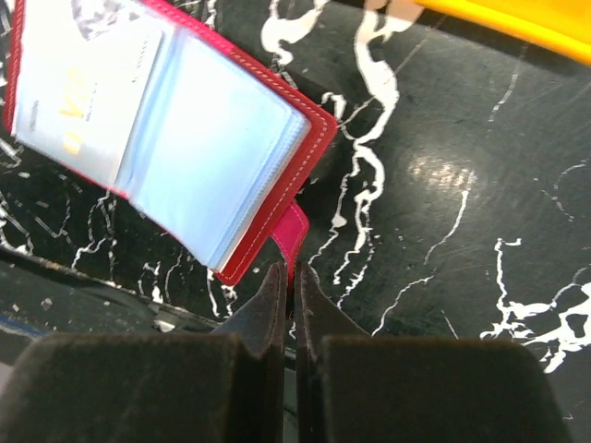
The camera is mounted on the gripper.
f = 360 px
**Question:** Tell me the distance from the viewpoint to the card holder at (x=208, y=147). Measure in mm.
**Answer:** approx. 167 mm

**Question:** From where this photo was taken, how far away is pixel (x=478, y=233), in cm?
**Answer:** approx. 17.8 cm

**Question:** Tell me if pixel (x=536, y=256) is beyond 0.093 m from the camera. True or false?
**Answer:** true

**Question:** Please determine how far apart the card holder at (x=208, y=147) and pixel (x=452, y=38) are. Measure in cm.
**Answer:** approx. 11.2 cm

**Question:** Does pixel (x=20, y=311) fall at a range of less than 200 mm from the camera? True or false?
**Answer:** false

